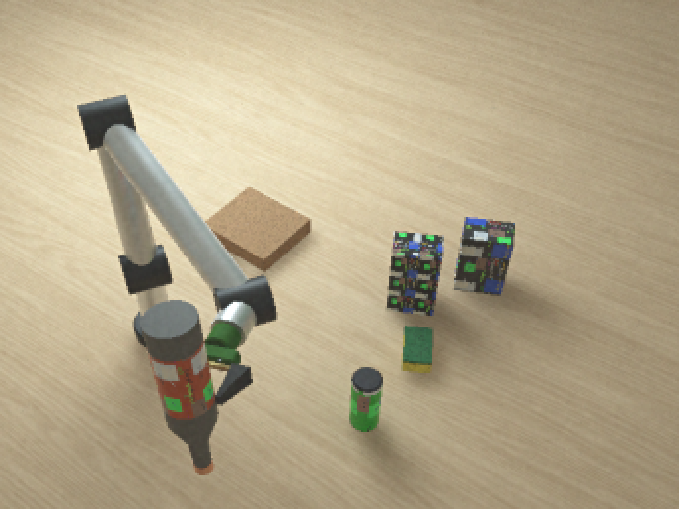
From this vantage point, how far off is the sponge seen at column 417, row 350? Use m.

1.51 meters

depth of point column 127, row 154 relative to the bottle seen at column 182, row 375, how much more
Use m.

0.26 meters

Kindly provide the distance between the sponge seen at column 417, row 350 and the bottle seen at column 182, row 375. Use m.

0.61 meters

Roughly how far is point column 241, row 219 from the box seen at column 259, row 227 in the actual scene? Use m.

0.05 meters

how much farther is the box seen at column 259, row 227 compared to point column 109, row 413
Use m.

0.30 meters

